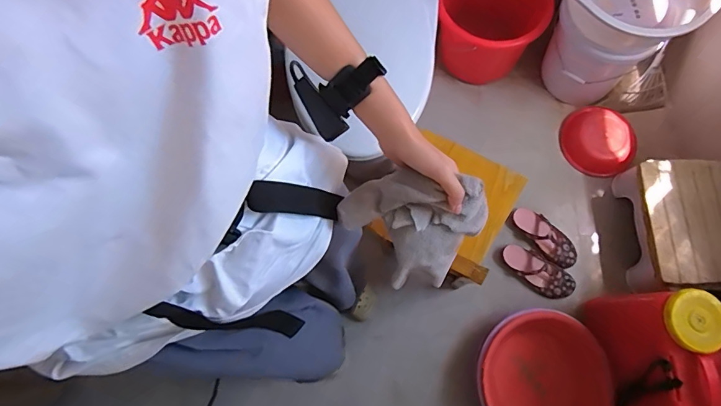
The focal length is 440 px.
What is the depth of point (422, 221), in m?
0.489
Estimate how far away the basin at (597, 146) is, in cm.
148.6
